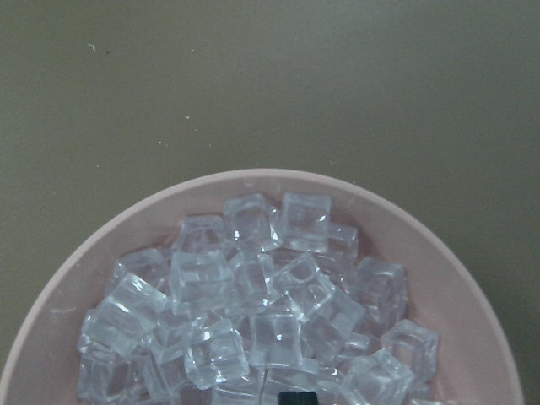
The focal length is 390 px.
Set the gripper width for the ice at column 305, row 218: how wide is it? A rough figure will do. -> Probably around 2 cm.
